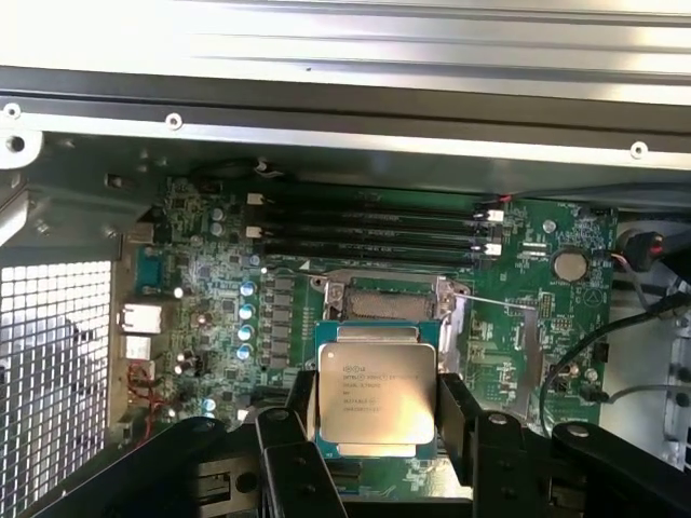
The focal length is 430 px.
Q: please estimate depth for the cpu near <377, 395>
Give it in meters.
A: 0.142
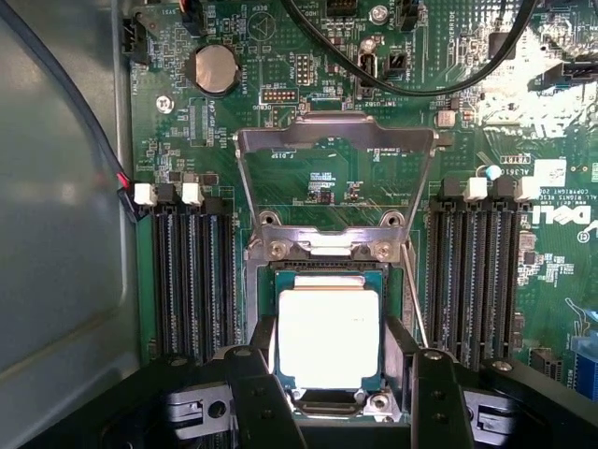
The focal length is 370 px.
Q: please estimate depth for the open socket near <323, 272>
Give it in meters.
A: 0.159
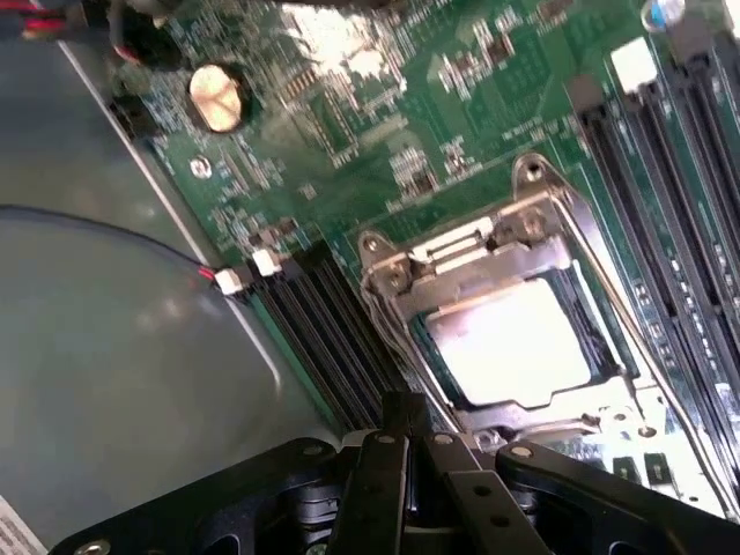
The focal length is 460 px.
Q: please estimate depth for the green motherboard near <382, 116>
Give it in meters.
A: 0.138
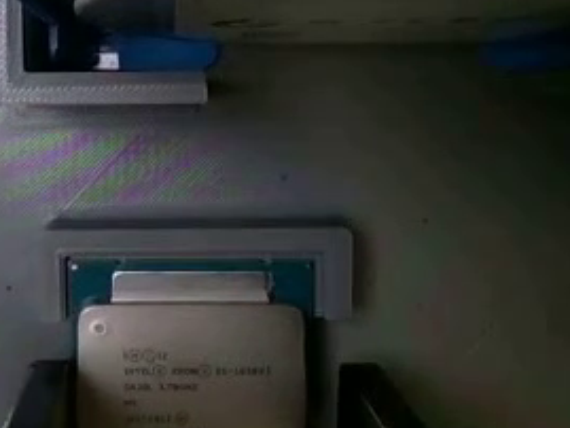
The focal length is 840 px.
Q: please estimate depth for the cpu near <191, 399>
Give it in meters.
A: 0.150
